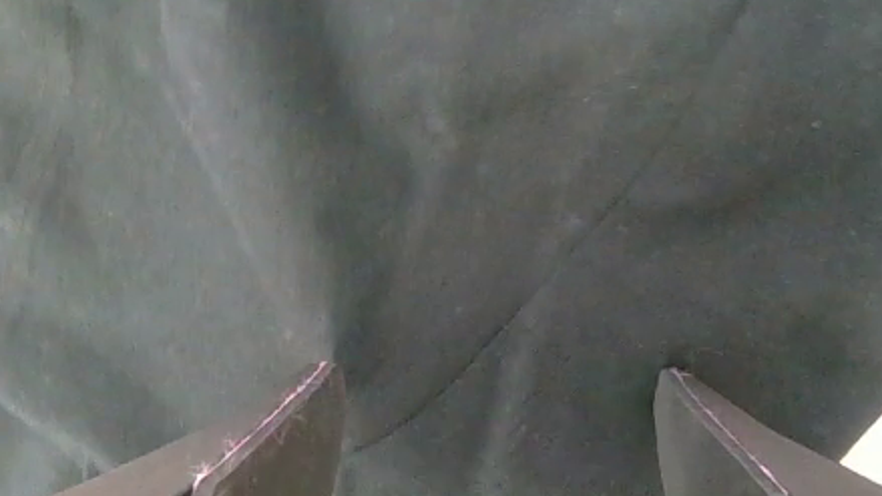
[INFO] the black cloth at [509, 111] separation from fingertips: 51 mm
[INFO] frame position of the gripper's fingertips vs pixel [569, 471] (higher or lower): higher
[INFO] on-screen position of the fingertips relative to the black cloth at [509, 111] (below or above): below
